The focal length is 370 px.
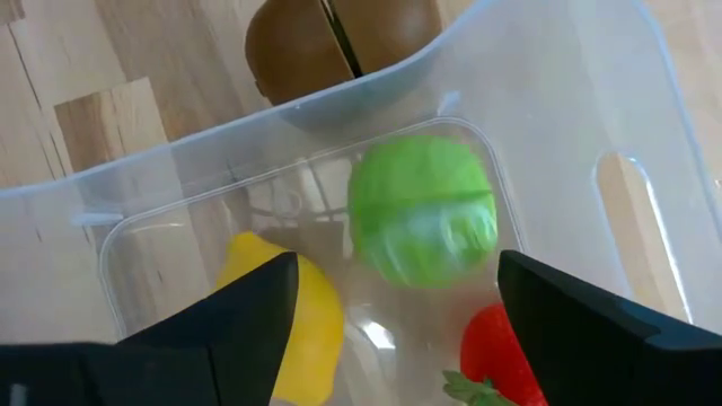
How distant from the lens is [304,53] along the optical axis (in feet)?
0.38

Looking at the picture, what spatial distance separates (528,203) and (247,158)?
0.388ft

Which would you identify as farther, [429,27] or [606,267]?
[606,267]

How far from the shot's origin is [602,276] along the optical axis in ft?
0.49

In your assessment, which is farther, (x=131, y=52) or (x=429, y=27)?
(x=131, y=52)

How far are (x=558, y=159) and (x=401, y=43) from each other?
0.272 ft

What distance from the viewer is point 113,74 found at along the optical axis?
155 mm

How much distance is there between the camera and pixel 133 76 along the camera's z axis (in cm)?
15.5

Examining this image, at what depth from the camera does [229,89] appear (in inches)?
6.06

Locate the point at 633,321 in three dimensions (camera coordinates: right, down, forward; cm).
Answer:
(4.6, 2.0, 6.3)

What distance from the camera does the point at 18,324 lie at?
15.9cm

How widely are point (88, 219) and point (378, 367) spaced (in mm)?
140

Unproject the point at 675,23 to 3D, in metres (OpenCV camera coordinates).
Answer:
(0.125, -0.074, 0.148)

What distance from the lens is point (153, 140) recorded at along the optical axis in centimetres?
15.5

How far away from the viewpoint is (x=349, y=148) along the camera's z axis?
0.502 ft

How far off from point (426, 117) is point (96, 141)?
141 mm

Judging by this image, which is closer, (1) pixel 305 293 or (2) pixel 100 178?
(1) pixel 305 293

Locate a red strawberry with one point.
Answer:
(500, 346)
